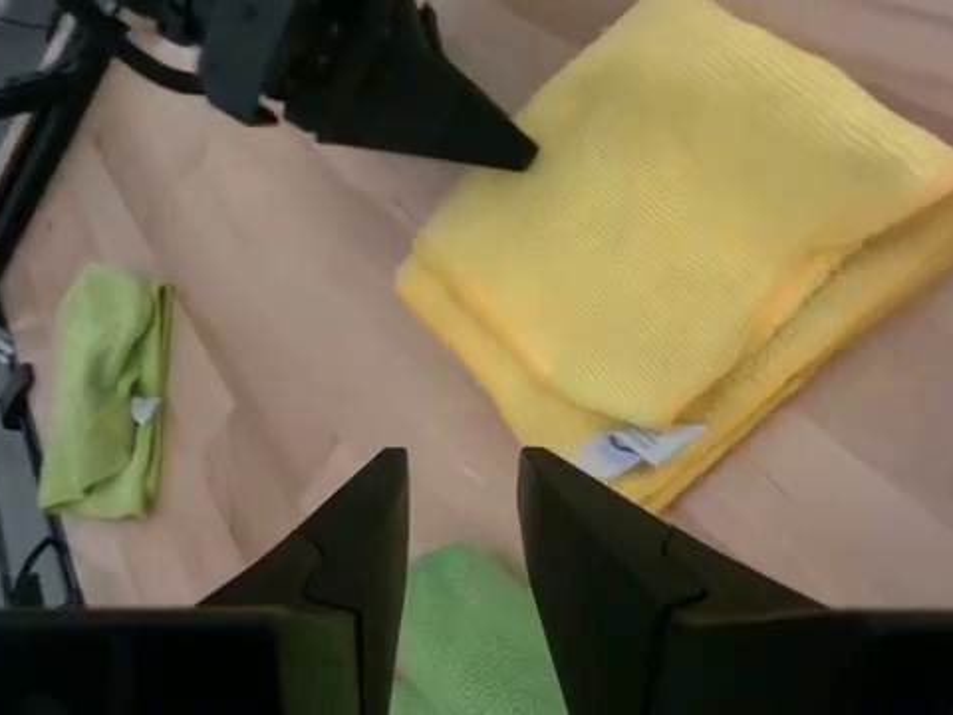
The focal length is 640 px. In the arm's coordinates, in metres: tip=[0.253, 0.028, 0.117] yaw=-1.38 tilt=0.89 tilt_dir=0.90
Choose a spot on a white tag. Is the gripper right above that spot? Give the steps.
White tag: pixel (636, 447)
Spot straight below the gripper: (701, 503)
Error right in the image ≈ -0.015 m
Error up in the image ≈ 0.018 m
Image right, in the arm's axes = (cos(yaw), sin(yaw)) = (cos(-1.38), sin(-1.38)) = (0.190, -0.982)
Image up, in the arm's axes = (-sin(yaw), cos(yaw)) = (0.982, 0.190)
Move = error right × image right + error up × image up = -0.015 × (0.190, -0.982) + 0.018 × (0.982, 0.190) = (0.015, 0.018) m
Goal = tip + move = (0.253, 0.028) + (0.015, 0.018) = (0.268, 0.046) m
Length of the move = √(0.015² + 0.018²) = 0.023 m
Lined up (within 0.02 m)? 0.023 ≥ 0.02, so no
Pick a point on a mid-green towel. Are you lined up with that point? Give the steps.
Mid-green towel: pixel (465, 616)
Spot straight below the gripper: (701, 503)
Error right in the image ≈ -0.078 m
Error up in the image ≈ -0.038 m
Image right, in the arm's axes = (cos(yaw), sin(yaw)) = (cos(-1.38), sin(-1.38)) = (0.190, -0.982)
Image up, in the arm's axes = (-sin(yaw), cos(yaw)) = (0.982, 0.190)
Move = error right × image right + error up × image up = -0.078 × (0.190, -0.982) + (-0.038) × (0.982, 0.190) = (-0.052, 0.069) m
Goal = tip + move = (0.253, 0.028) + (-0.052, 0.069) = (0.201, 0.097) m
Length of the move = √((-0.052)² + 0.069²) = 0.086 m
Lined up (within 0.02 m)? 0.086 ≥ 0.02, so no
